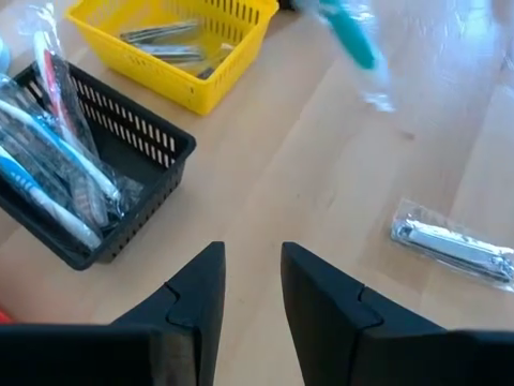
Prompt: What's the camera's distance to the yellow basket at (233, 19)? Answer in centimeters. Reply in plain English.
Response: Roughly 32.5 cm from the viewpoint.

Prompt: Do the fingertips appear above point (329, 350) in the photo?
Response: Yes.

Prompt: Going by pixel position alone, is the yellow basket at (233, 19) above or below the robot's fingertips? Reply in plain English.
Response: The yellow basket at (233, 19) appears above the robot's fingertips in the frame.

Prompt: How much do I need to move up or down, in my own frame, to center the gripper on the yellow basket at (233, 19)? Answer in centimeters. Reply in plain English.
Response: Target offset 10.1 cm up.

